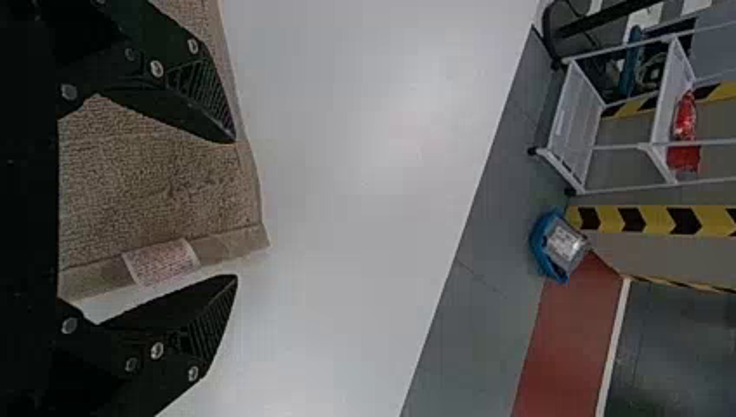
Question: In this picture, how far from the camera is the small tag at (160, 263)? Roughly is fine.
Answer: about 0.18 metres

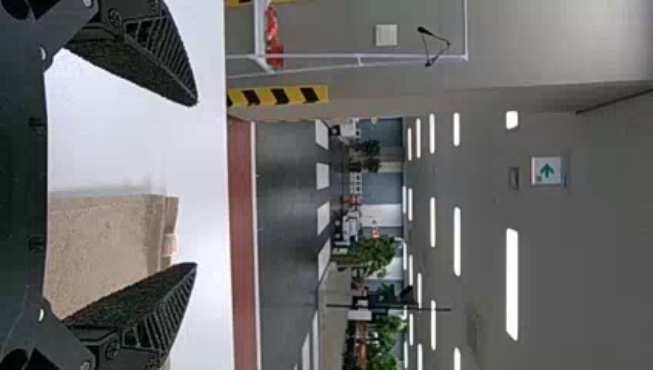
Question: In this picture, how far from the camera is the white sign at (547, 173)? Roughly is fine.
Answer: about 2.75 metres

